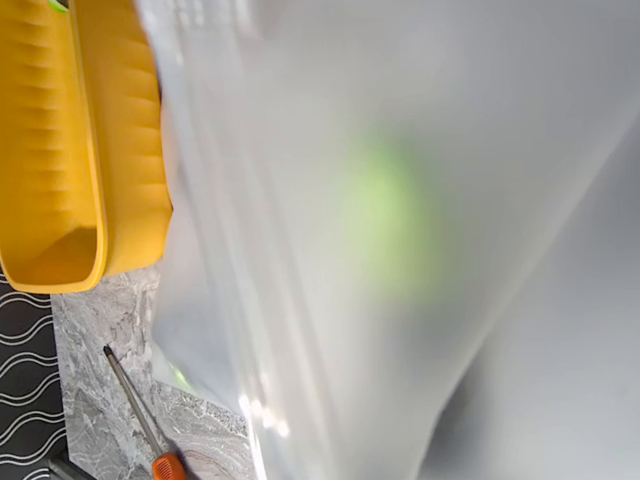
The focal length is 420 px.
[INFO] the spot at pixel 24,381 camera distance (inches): 26.1
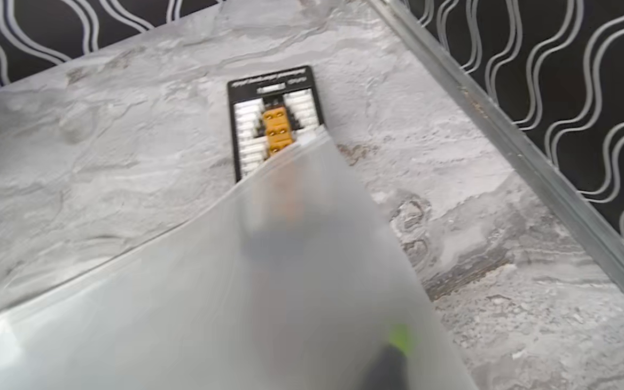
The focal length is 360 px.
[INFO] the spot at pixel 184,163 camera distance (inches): 11.8
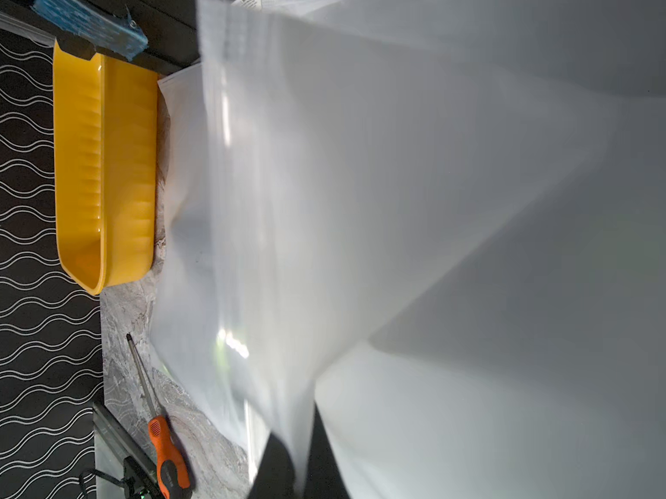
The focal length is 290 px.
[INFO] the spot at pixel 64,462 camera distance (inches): 21.3
